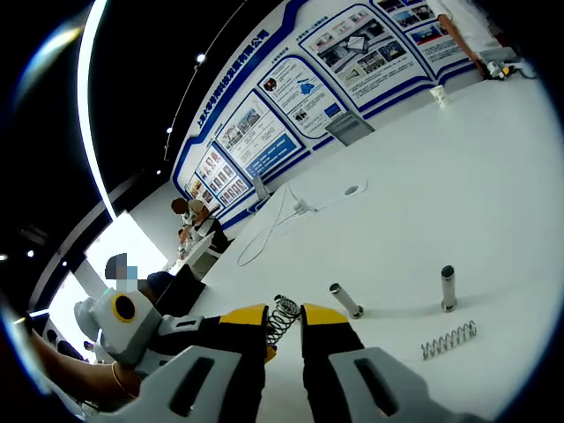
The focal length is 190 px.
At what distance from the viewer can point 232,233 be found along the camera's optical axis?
4584 millimetres

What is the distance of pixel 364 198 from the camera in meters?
0.39

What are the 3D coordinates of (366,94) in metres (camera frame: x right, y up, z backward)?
(0.858, 1.311, -1.511)

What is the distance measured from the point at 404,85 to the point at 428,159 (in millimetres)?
1790

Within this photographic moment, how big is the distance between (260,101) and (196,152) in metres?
1.85

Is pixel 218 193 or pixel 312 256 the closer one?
pixel 312 256

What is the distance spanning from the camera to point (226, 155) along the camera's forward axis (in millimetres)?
2939

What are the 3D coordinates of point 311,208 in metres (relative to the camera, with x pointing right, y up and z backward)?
(0.075, 0.028, -0.526)

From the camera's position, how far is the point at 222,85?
2.06 metres

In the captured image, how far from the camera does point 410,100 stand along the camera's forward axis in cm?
130.8

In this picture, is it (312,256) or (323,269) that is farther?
(312,256)

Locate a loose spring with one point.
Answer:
[448, 337]

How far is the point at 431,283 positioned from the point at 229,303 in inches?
16.83

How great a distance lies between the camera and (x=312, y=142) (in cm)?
219.6

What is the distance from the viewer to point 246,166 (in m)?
2.93

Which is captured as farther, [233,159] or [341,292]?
[233,159]

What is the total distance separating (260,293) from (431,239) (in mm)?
330

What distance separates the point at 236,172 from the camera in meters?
3.11
